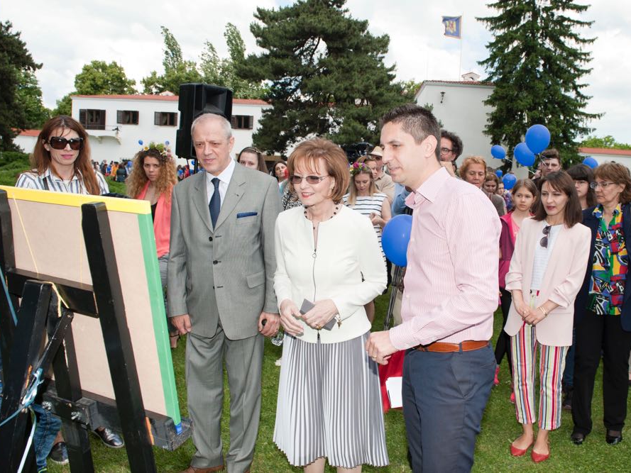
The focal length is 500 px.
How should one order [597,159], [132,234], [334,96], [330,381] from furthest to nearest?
1. [597,159]
2. [334,96]
3. [330,381]
4. [132,234]

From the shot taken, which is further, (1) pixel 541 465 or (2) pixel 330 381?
(1) pixel 541 465

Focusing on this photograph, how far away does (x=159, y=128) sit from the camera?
42382mm

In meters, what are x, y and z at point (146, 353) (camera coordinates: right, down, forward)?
(-0.55, 0.38, 1.61)

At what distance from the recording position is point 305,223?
264cm

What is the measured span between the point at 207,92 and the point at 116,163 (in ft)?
123

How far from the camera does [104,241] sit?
1505 mm

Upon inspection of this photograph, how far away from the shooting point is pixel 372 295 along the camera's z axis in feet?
8.34

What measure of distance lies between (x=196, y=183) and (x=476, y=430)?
2029mm

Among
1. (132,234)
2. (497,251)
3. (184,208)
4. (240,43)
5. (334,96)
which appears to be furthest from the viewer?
(240,43)

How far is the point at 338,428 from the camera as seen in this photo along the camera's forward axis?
99.3 inches

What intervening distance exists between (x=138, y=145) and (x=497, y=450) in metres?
44.8

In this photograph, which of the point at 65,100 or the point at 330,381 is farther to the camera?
the point at 65,100

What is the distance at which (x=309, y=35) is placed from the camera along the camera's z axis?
25264 mm

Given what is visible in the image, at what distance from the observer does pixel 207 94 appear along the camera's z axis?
204 inches

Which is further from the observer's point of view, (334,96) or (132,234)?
(334,96)

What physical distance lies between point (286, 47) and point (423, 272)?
82.4 ft

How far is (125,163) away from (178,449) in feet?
114

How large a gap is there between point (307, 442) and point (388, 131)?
1.63 meters

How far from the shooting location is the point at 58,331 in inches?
66.0

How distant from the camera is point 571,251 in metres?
3.35

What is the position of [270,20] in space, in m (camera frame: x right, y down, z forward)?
(-2.35, -11.15, 25.63)

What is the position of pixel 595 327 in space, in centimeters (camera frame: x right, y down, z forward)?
(208, 68, 371)
